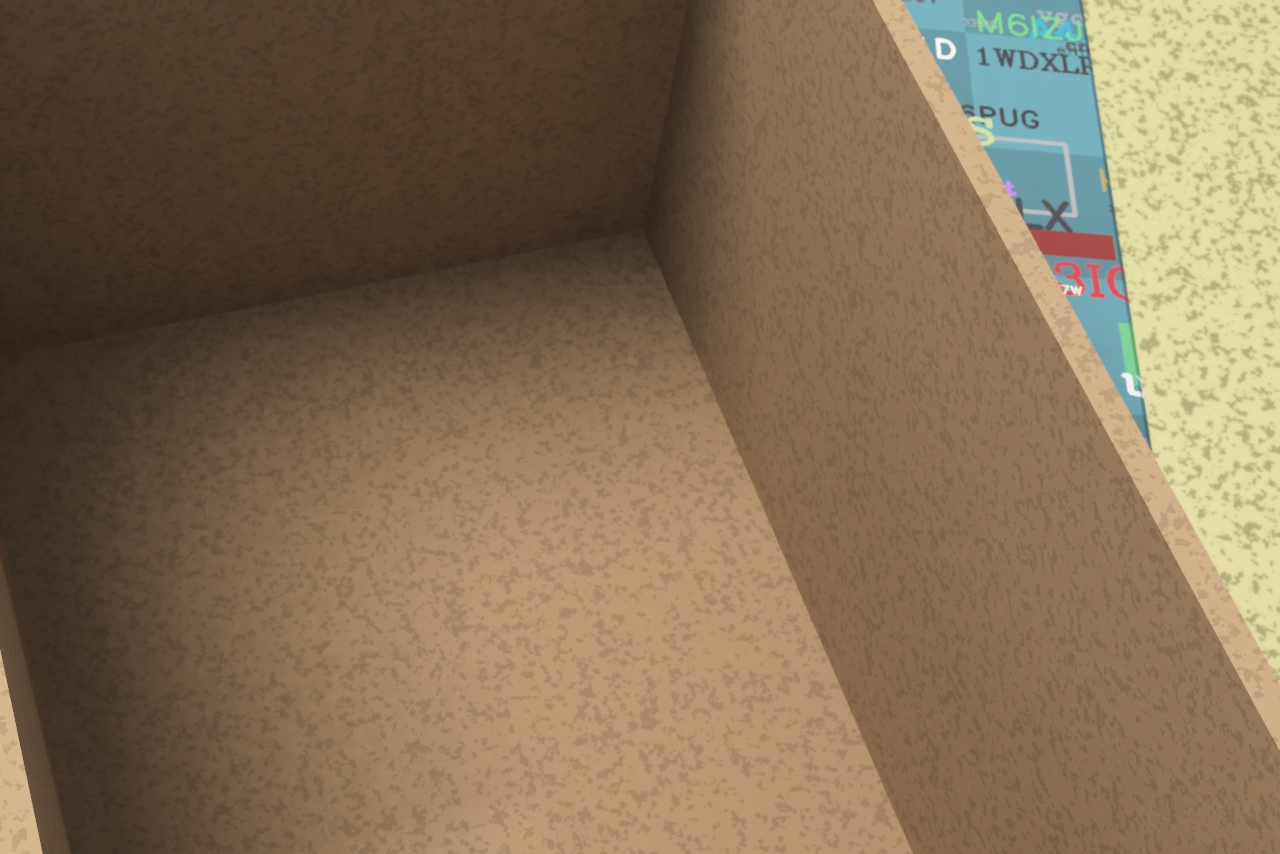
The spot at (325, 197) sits 52.7 cm from the camera.
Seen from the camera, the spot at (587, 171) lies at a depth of 55.6 cm.
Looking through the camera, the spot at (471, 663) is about 50.5 cm away.
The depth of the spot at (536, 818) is 48.5 cm.
